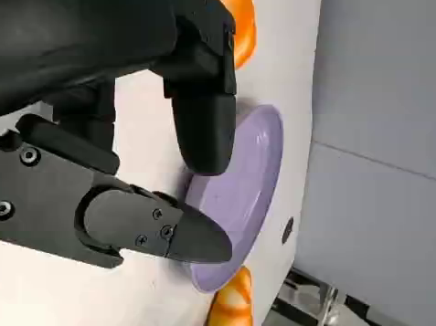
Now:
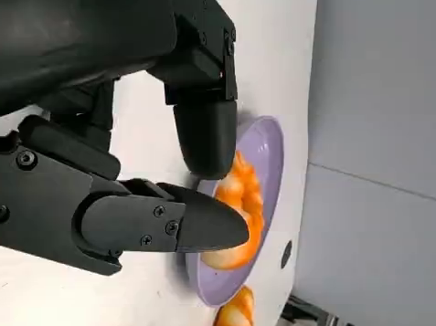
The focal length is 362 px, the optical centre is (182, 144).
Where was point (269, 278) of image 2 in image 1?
[269, 253]
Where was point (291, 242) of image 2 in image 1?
[292, 219]
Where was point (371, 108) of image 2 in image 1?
[377, 88]
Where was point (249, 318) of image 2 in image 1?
[246, 296]
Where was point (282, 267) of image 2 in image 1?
[283, 242]
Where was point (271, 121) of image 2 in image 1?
[271, 111]
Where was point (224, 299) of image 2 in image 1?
[220, 284]
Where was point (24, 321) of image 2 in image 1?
out of view
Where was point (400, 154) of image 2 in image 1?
[405, 136]
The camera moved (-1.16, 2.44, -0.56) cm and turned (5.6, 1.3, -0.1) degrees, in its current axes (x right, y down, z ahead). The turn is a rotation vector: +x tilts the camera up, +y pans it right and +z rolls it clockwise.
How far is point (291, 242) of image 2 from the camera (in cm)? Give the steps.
In image 1: (292, 219)
Lens distortion: small
With the camera's turn undone = (292, 219) rotated by (-5.6, -1.3, 0.1) degrees = (286, 256)
Disparity in y = 256 - 242 = 14 px
Pixels from centre = 256 - 144 = 112 px
Depth = (focal length * move down - pixels from centre * move ahead) / disparity = (362 * 2.44 - 112 * (-0.56)) / 14 = (883.28 - (-62.72)) / 14 = 946 / 14 = 67.6 cm
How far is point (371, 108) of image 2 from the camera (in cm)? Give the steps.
In image 1: (377, 88)
Lens distortion: small
With the camera's turn undone = (377, 88) rotated by (-5.6, -1.3, 0.1) degrees = (365, 125)
Disparity in y = 125 - 108 = 17 px
Pixels from centre = 125 - 144 = -19 px
Depth = (focal length * move down - pixels from centre * move ahead) / disparity = (362 * 2.44 - (-19) * (-0.56)) / 17 = (883.28 - 10.64) / 17 = 872.64 / 17 = 51.3 cm
